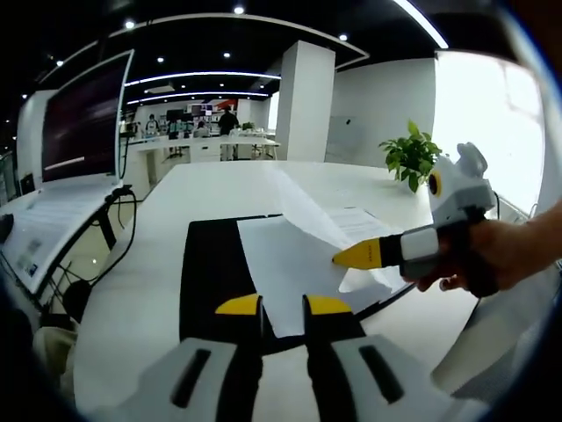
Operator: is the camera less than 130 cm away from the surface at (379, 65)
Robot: no
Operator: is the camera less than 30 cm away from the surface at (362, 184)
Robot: no
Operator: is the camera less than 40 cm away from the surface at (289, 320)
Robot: yes
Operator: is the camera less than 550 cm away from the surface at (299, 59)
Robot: yes
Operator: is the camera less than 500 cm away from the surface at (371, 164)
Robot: yes
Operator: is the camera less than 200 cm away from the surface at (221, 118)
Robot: no
